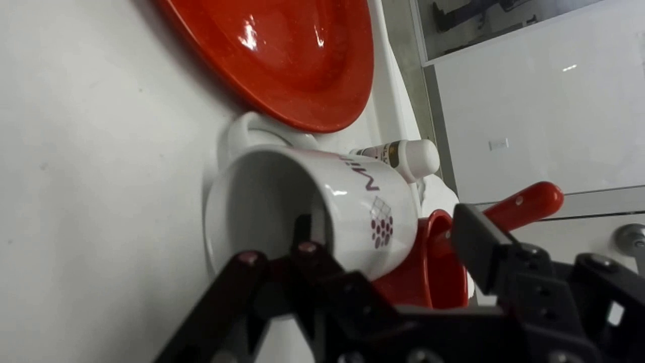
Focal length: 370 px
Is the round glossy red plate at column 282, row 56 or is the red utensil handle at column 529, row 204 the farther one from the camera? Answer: round glossy red plate
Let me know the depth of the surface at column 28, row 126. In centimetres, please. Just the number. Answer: 14.2
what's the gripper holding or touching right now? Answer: a white mug, by its rim
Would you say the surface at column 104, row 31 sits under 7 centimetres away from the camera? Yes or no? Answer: No
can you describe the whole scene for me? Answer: a black gripper is at the rim of a white mug with a dark logo and lettering, over a white surface. a glossy red dish, a small white-capped bottle and a red item with a handle are close by. there's a white panel or wall in the background.
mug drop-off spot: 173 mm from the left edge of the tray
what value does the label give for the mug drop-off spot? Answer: 173 mm
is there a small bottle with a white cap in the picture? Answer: yes, there's a small bottle with a white cap lying on its side.
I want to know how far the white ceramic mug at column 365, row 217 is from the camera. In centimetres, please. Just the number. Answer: 16.0
